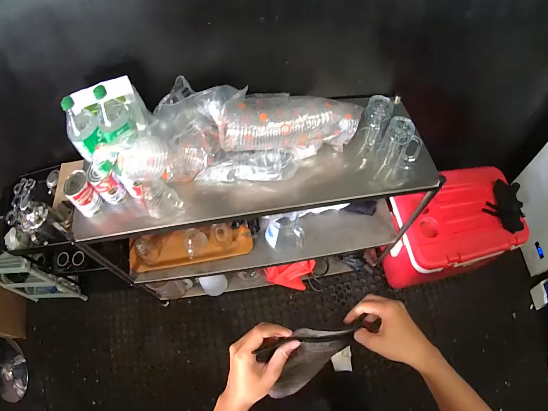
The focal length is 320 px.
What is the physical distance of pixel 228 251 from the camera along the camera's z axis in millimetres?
1065

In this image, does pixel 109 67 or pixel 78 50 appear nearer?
pixel 78 50

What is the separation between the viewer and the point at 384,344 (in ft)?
1.16

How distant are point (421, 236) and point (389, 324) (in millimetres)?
798

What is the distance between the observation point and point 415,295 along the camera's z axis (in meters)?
1.33

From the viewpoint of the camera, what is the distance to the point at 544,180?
1135 millimetres

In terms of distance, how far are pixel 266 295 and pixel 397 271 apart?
1.871 ft

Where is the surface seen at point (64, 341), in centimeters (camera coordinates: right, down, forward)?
(-107.3, 66.5, 122.4)

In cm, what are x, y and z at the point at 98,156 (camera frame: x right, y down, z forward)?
(-38.8, -11.1, 61.2)

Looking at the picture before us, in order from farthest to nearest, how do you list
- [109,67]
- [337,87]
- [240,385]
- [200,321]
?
[200,321]
[337,87]
[109,67]
[240,385]

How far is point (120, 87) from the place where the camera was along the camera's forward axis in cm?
62.0

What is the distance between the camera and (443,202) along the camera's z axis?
112.1cm

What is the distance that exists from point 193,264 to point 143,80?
63.3 centimetres

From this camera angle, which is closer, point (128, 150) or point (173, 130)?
point (128, 150)

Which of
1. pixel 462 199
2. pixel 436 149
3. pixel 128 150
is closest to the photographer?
pixel 128 150

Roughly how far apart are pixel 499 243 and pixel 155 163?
4.088 feet

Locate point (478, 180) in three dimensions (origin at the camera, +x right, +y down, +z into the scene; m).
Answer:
(0.901, -0.120, 1.178)

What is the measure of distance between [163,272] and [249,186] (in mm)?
516

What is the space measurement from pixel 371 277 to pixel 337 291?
17.1 cm

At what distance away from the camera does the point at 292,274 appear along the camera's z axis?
116.5 cm

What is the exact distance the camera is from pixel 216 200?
0.77 meters

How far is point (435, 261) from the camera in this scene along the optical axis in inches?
39.82

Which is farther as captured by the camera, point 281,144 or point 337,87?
point 337,87
